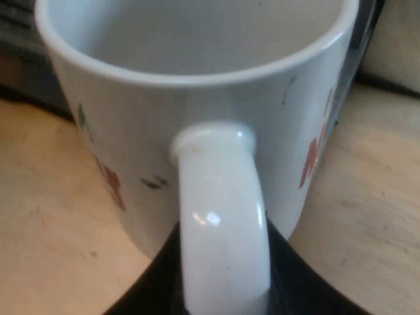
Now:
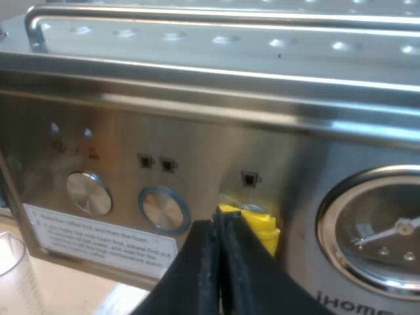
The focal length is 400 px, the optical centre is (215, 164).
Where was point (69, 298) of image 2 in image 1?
out of view
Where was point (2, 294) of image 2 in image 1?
out of view
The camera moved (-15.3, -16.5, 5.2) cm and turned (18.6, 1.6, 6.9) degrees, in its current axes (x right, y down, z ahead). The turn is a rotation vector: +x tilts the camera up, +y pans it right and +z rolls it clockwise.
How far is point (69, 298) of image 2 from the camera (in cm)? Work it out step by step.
Same point in image 1: out of view, so can't triangulate
Depth: about 45.1 cm
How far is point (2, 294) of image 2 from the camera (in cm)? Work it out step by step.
Same point in image 1: out of view, so can't triangulate
Depth: about 40.2 cm
